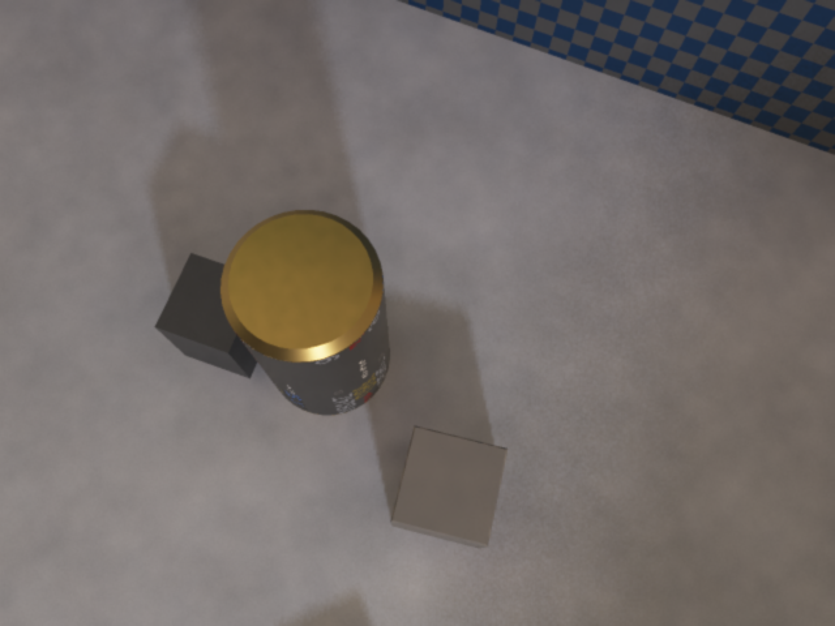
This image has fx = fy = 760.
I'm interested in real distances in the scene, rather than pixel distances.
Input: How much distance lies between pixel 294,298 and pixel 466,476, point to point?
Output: ~12.2 centimetres
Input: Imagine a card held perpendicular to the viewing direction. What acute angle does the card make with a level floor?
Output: ~18°
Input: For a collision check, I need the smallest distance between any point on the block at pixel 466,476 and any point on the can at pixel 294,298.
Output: ~3.2 centimetres
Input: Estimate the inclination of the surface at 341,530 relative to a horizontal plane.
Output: ~0°
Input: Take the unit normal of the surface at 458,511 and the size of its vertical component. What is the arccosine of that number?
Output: ~0°
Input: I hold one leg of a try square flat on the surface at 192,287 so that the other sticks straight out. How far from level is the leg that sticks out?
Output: ~90°
